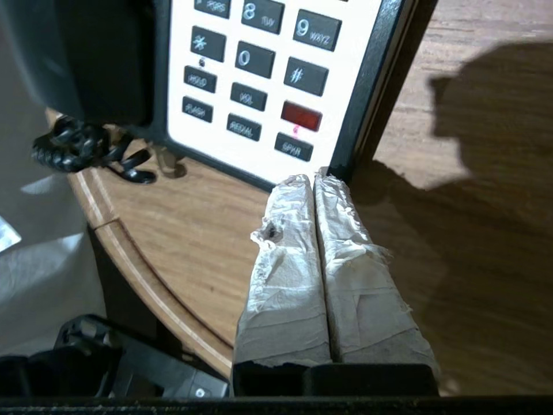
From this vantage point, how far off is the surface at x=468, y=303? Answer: 16.8 cm.
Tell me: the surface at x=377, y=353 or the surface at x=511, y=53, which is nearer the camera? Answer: The surface at x=377, y=353.
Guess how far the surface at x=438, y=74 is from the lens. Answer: 14.1 cm.
